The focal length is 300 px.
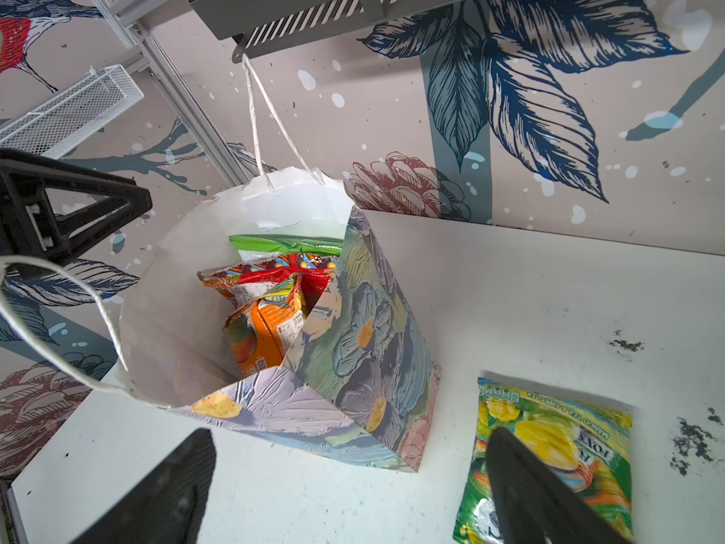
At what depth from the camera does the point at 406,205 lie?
0.59 m

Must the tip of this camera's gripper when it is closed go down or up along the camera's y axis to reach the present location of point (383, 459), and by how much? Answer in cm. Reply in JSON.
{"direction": "down", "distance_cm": 11.3}

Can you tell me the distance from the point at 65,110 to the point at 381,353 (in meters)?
0.65

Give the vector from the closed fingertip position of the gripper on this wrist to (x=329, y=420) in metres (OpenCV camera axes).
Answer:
(-0.018, 0.039, 0.101)

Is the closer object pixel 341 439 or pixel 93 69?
pixel 341 439

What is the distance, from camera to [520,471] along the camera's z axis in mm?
79

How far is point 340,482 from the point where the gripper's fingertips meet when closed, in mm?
315

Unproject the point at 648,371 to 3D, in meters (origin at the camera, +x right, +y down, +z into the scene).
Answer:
(0.295, 0.096, 0.329)

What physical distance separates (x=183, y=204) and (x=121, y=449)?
48.9cm

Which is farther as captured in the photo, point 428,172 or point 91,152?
point 91,152

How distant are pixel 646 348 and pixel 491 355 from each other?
153mm

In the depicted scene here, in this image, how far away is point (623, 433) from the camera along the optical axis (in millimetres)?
292

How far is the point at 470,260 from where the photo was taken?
47.9cm

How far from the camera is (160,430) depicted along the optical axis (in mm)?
476

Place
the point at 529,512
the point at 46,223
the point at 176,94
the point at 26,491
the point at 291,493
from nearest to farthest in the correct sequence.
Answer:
the point at 529,512 → the point at 46,223 → the point at 291,493 → the point at 26,491 → the point at 176,94

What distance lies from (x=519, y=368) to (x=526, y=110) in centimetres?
29.1

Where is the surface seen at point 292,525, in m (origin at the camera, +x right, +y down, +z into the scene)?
(-0.080, 0.268, 0.346)

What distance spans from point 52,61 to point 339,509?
30.90 inches

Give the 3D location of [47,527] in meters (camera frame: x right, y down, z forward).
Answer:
(-0.472, 0.357, 0.439)

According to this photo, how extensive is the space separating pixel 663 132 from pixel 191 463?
1.571 feet

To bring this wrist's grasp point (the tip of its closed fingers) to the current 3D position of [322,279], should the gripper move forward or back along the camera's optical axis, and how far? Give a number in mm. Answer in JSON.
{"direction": "forward", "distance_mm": 179}

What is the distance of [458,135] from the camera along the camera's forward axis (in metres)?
0.45

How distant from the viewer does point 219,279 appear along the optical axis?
0.30m

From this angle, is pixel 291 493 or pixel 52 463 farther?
pixel 52 463

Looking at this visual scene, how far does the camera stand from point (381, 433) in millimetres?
238

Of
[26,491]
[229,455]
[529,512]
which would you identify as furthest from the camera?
[26,491]

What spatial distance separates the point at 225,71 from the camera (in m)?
0.56
